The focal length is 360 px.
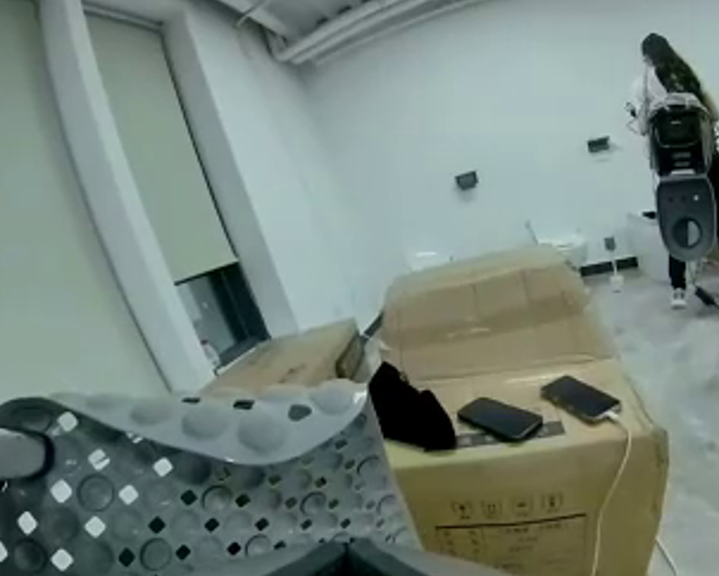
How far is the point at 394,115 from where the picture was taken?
3008 mm

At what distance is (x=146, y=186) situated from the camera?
1.58 meters

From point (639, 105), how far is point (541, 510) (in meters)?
2.08

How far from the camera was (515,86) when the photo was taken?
8.729ft

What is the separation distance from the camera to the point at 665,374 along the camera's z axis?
1196 millimetres

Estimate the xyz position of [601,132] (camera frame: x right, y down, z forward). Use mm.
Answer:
(1870, -1297, 2522)

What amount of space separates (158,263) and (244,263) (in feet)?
2.61

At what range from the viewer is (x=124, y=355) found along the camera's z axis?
1105mm

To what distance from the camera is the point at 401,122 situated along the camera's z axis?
300.2 centimetres

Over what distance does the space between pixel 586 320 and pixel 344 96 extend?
2992mm

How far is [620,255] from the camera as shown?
8.592 feet

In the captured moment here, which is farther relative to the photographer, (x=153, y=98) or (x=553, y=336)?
(x=153, y=98)

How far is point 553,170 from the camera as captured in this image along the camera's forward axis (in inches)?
106.44

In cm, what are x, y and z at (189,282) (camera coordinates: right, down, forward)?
(-96.1, -5.8, 193.8)

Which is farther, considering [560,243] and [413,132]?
[413,132]

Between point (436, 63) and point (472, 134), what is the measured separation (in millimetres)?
660

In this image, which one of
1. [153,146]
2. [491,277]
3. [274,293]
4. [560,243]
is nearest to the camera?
[491,277]
